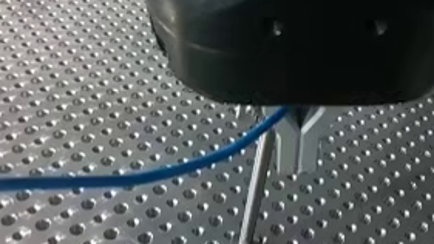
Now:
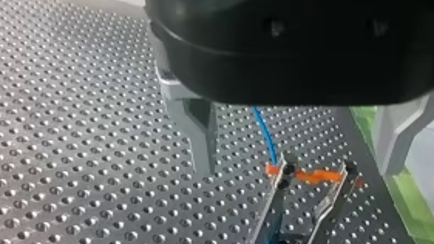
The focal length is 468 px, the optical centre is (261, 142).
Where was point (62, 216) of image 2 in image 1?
[125, 100]
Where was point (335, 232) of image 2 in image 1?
[387, 125]
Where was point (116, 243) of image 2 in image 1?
[169, 122]
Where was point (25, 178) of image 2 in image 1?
[96, 68]
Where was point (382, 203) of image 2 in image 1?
out of view
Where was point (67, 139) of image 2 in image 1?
[135, 39]
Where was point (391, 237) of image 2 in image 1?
out of view
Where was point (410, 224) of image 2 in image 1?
out of view
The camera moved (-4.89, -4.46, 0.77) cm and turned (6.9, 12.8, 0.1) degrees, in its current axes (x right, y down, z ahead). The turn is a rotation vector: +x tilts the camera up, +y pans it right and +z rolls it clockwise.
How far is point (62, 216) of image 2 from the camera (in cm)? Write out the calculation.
Match in image 1: (125, 100)
Lens distortion: small
With the camera's turn undone = (125, 100) rotated by (-6.9, -12.8, -0.1) degrees = (2, 156)
Parallax in x = 2 − 62 = -60 px
Pixels from centre = 2 − 261 = -259 px
Depth = (focal length × move right − pixels from centre × move ahead) ÷ parallax = (468 × (-4.89) − (-259) × 0.77) ÷ (-60) = (-2288.52 − (-199.43)) ÷ (-60) = -2089.09 ÷ (-60) = 34.8 cm
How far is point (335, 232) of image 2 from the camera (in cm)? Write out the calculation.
Match in image 1: (387, 125)
Lens distortion: small
With the camera's turn undone = (387, 125) rotated by (-6.9, -12.8, -0.1) degrees = (280, 181)
Parallax in x = 280 − 335 = -55 px
Pixels from centre = 280 − 261 = 19 px
Depth = (focal length × move right − pixels from centre × move ahead) ÷ parallax = (468 × (-4.89) − 19 × 0.77) ÷ (-55) = (-2288.52 − 14.63) ÷ (-55) = -2303.15 ÷ (-55) = 41.9 cm
